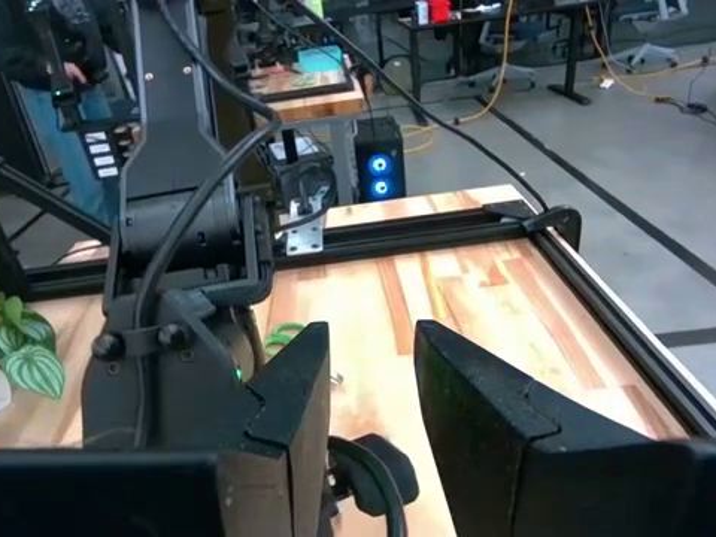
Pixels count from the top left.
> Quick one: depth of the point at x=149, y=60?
Approximately 0.27 meters.
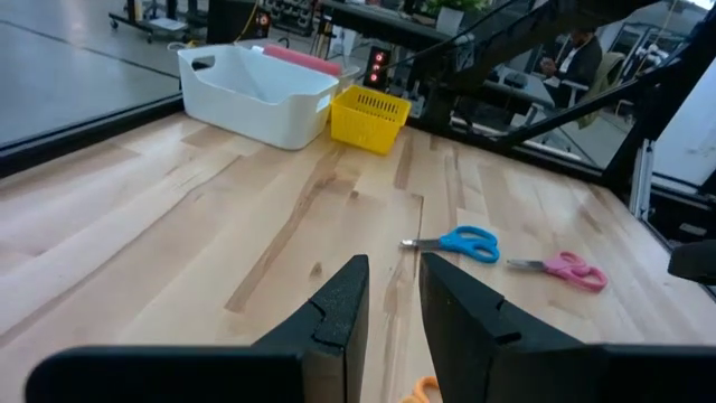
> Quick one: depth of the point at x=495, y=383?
Approximately 0.06 meters.
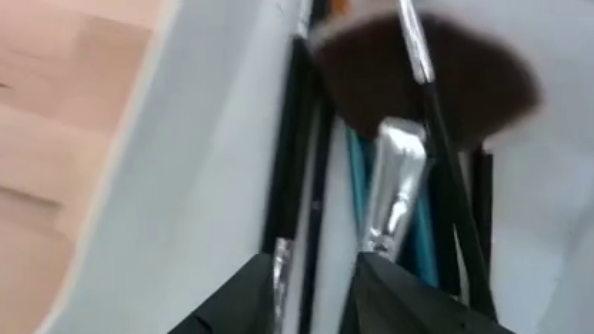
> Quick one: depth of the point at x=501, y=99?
Approximately 0.14 meters.
